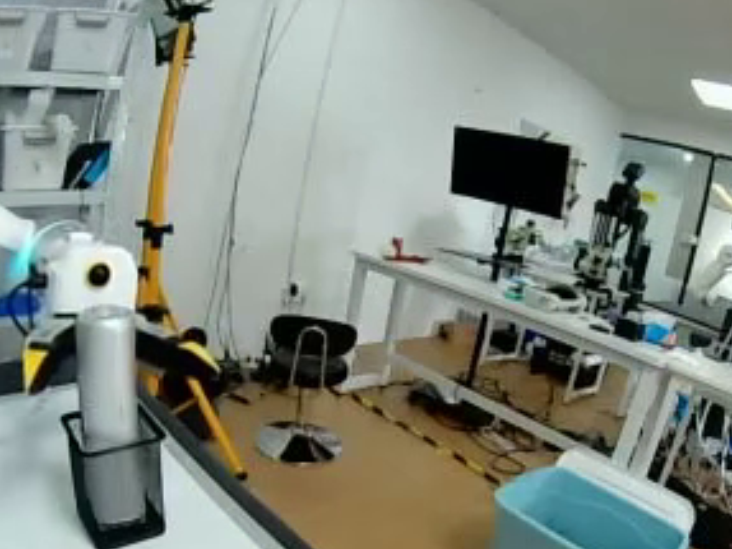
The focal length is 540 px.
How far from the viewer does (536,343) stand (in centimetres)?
375.4

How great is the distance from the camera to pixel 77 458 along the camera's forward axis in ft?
1.20

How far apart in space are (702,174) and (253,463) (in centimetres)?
524.1

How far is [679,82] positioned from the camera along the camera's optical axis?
13.020 feet

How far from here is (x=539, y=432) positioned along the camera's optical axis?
7.806 ft

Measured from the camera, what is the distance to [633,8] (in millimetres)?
2999

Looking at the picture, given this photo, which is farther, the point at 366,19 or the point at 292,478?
the point at 366,19

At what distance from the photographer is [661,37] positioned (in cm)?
325.5

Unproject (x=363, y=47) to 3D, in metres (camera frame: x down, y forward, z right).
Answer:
(-1.398, 3.096, -0.051)

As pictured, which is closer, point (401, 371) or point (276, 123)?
point (276, 123)

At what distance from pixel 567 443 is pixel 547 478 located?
84.3cm

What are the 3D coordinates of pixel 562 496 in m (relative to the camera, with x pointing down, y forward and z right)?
(0.699, 1.530, 0.626)

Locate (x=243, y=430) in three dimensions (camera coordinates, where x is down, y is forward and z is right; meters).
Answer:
(0.655, 2.231, -0.544)

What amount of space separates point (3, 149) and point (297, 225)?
5.780 feet

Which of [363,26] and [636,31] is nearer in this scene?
[363,26]

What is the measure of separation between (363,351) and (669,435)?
6.269ft

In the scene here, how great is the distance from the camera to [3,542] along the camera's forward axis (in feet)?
1.15

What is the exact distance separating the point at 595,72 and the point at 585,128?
0.65 metres

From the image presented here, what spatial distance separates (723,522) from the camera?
1723mm

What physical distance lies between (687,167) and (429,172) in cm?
325.1

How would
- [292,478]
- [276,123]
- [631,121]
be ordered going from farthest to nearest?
[631,121] → [276,123] → [292,478]

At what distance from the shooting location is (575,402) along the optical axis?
3.23 metres

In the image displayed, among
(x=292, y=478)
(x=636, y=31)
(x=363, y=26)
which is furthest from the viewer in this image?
(x=636, y=31)
